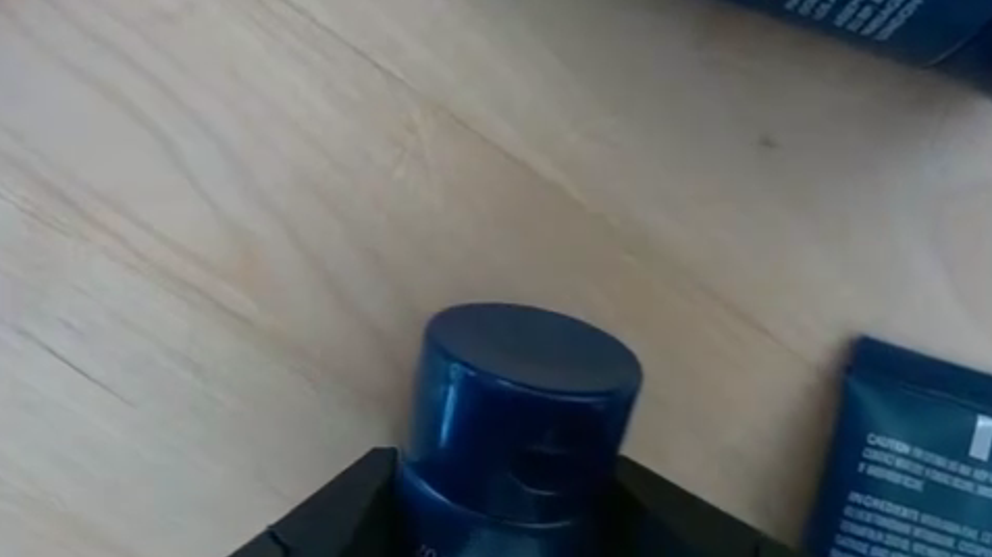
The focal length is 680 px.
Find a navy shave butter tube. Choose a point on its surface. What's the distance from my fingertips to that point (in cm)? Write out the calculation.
Where the fingertips would meet: at (488, 477), depth ≈ 11.0 cm
Navy shave butter tube: at (529, 381), depth ≈ 7.9 cm
Forward = object depth − fingertip depth = 7.9 − 11.0 = -3.1 cm
Right of the fingertips ≈ 0.2 cm
Down from the fingertips ≈ -1.7 cm
Straight-line distance = √(forward² + right² + down²) = √((-3.1)² + 0.2² + (-1.7)²) = 3.5 cm
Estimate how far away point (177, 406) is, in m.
0.111
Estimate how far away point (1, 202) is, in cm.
10.4
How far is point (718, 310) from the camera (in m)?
0.098
